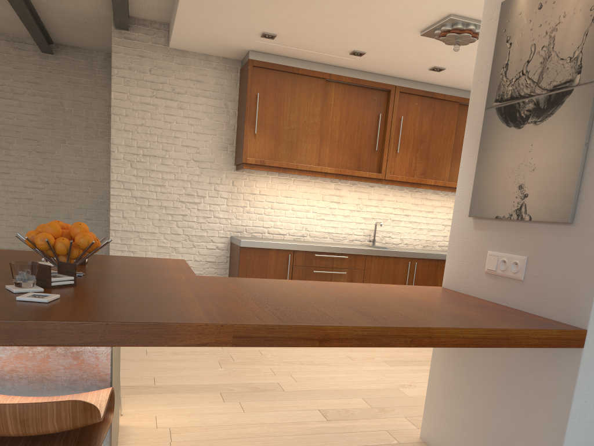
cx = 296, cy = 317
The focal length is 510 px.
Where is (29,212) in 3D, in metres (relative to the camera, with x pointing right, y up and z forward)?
(-3.50, 1.37, 6.62)

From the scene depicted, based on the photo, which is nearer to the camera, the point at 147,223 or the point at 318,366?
the point at 318,366

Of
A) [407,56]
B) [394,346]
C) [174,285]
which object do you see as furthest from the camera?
[407,56]

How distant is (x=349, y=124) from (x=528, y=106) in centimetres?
366

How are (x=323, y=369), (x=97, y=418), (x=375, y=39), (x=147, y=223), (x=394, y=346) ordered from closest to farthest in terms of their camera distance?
1. (x=97, y=418)
2. (x=394, y=346)
3. (x=323, y=369)
4. (x=375, y=39)
5. (x=147, y=223)

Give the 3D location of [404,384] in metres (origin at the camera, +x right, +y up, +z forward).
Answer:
(0.85, -0.53, 4.00)

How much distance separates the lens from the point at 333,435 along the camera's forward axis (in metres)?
2.97

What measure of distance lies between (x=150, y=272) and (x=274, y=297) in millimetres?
733

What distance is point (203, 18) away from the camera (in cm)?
436

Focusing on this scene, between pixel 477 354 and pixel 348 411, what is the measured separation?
1.07m

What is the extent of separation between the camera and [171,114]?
544cm

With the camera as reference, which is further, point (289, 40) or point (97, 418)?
point (289, 40)

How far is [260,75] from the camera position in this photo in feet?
17.1

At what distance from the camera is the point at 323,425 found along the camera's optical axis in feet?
10.1

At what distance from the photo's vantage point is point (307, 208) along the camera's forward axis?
610cm

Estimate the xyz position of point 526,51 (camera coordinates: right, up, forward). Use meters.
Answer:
(1.02, 1.18, 2.24)

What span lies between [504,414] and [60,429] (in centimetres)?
191

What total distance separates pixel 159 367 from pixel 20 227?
4058mm

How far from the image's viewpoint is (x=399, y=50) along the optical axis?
4.74 m

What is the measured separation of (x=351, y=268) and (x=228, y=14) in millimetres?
2779

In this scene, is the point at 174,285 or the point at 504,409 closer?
the point at 174,285

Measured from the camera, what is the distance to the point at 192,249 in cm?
581

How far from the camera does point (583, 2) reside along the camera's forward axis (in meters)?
1.96
